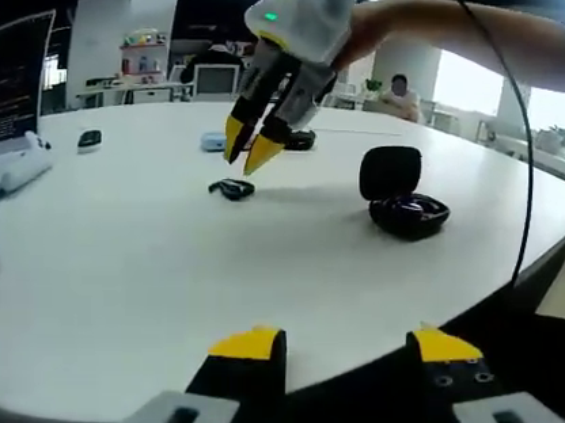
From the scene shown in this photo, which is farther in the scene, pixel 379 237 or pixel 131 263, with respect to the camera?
pixel 379 237

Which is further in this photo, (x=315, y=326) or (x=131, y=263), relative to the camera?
(x=131, y=263)

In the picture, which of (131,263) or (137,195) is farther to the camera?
(137,195)

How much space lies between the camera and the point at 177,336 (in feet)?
0.43

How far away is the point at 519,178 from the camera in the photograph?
1.605ft

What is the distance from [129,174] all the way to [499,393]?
388 millimetres

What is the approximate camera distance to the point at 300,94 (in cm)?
24.4

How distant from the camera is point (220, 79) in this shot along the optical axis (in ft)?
8.21

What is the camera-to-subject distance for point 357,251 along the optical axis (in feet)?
0.71

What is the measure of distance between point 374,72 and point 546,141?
16.627 ft

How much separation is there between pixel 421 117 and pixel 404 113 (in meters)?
0.35

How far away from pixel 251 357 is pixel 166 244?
5.57 inches

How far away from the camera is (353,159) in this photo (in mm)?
467

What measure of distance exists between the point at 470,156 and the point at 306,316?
27.73 inches

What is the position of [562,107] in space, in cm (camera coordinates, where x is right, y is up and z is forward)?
(423.0, 161.1, 260.0)

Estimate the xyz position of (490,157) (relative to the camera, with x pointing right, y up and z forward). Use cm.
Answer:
(60.2, 15.5, 66.8)

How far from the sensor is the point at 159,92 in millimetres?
2539

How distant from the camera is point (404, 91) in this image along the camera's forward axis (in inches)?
127.05

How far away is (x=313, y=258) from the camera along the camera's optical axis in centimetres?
20.5

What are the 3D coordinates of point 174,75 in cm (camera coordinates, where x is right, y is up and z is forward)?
(-167.1, 191.4, 365.8)

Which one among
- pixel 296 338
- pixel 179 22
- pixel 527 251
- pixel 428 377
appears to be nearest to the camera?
pixel 428 377

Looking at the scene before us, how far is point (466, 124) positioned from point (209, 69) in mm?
4399

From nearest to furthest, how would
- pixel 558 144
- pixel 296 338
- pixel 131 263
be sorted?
pixel 296 338, pixel 131 263, pixel 558 144
